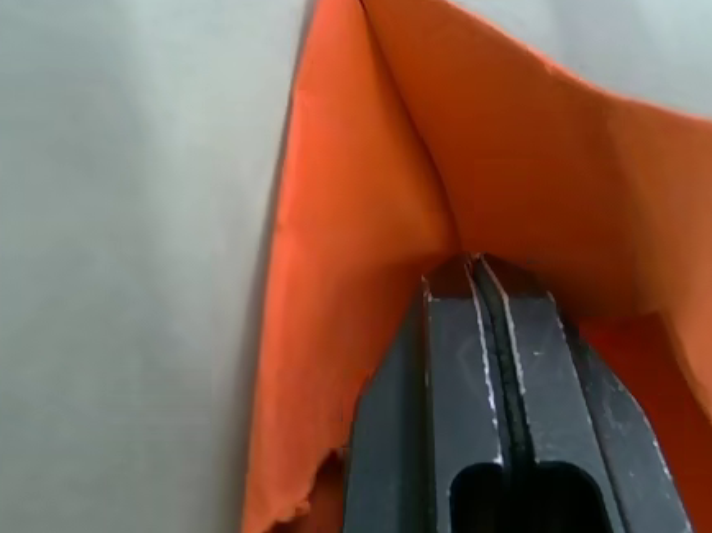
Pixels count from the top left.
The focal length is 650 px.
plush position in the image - Not visible.
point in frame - Yes.
